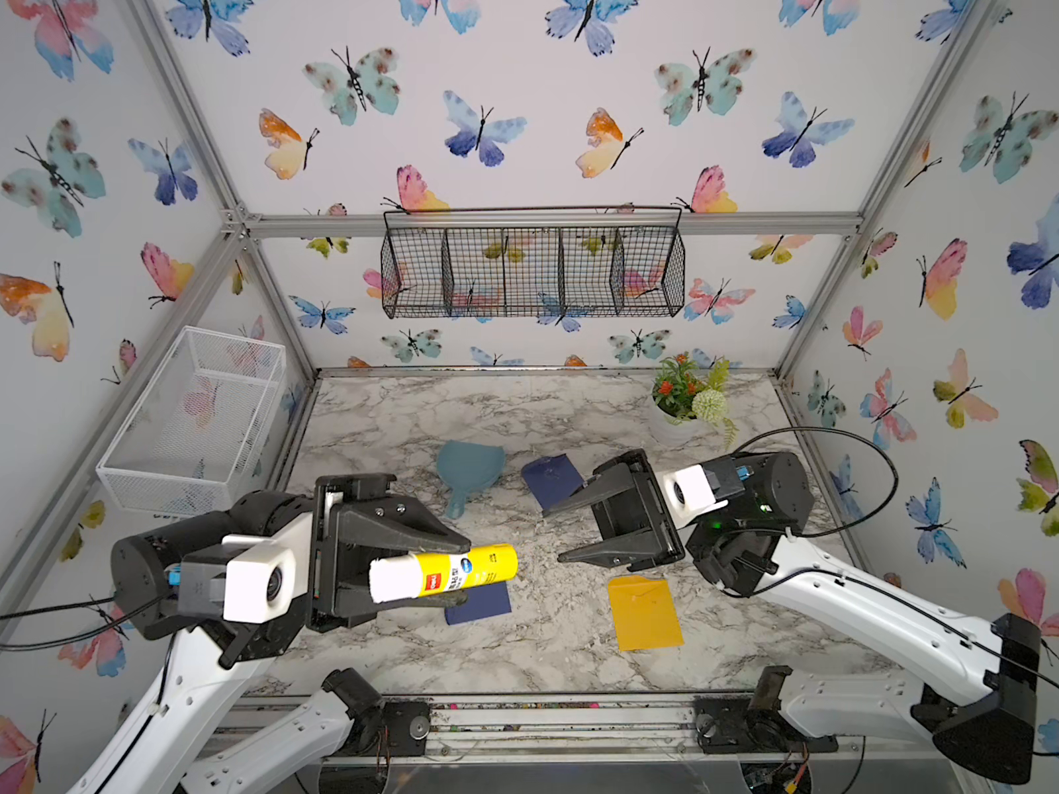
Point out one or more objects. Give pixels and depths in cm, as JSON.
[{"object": "yellow envelope", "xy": [646, 617], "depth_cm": 86.6}, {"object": "artificial flowers in white pot", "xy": [682, 392], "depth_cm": 99.1}, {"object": "aluminium base rail", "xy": [500, 729], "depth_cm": 76.5}]
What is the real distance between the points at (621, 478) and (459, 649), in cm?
56.3
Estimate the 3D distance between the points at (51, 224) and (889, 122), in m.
1.236
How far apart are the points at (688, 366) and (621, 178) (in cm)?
37.9
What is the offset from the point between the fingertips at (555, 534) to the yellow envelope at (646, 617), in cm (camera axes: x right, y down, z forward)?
18.8, 24.9, 46.3
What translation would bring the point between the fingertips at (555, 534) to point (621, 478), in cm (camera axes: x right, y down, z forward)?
5.7, -4.3, 1.8
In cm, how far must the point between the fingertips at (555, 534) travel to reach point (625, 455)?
10.0
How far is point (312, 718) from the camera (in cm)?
60.2
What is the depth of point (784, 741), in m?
0.652
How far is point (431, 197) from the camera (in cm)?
93.9
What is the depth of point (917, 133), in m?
0.816
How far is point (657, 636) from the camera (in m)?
0.846
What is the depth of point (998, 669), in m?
0.400
